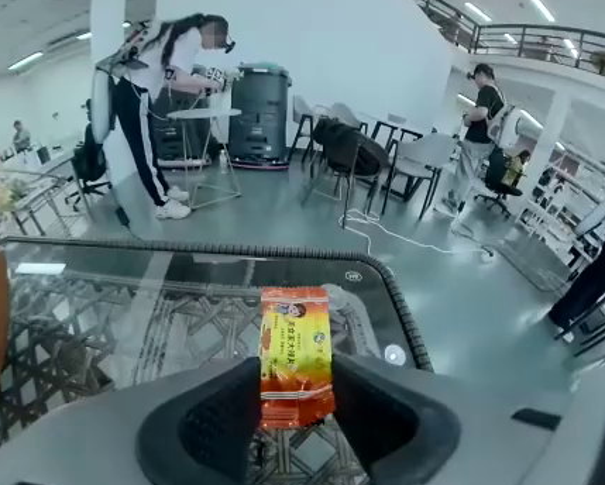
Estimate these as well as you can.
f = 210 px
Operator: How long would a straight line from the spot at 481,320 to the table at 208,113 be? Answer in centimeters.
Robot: around 220.5 centimeters
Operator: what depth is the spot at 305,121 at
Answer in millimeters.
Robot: around 2130 millimeters
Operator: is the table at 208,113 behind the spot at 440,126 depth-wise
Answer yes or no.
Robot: no
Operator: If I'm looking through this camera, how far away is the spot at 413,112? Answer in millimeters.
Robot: around 2781 millimeters
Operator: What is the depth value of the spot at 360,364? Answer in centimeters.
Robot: around 8.2 centimeters
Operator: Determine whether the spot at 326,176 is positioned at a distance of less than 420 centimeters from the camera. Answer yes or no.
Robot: yes
